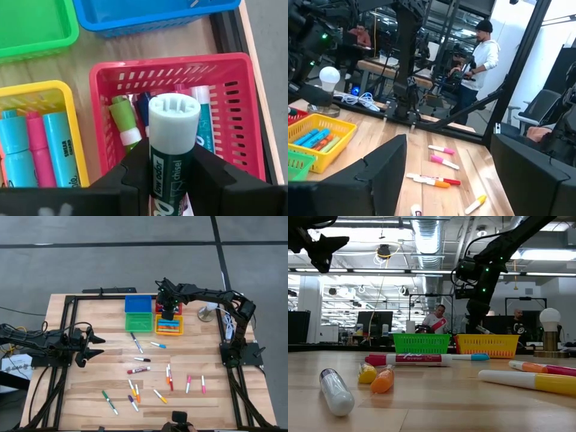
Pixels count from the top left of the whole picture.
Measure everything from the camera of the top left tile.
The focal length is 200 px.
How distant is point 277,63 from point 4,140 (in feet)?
4.695

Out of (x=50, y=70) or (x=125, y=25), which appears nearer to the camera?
(x=125, y=25)

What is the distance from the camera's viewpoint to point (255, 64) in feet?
0.658

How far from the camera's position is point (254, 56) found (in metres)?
0.202

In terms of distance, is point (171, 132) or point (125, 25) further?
point (125, 25)

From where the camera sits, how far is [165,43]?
18.8 cm

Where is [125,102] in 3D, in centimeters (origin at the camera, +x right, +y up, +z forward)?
(-1.5, 0.4, 16.2)

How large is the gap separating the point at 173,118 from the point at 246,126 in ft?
0.355

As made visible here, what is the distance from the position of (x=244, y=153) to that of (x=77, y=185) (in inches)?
5.18

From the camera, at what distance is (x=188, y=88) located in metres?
0.175

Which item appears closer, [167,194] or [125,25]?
[167,194]

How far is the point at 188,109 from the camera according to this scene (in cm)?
7.0

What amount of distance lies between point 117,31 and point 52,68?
2.48 inches

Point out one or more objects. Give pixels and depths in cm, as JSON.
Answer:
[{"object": "green-barrelled marker", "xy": [171, 176], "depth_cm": 7.8}]

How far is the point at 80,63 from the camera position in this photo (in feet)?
0.567

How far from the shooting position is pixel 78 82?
17.2cm

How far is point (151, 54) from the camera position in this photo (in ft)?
0.609

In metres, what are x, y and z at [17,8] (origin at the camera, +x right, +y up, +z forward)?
(-0.102, 0.080, 0.162)
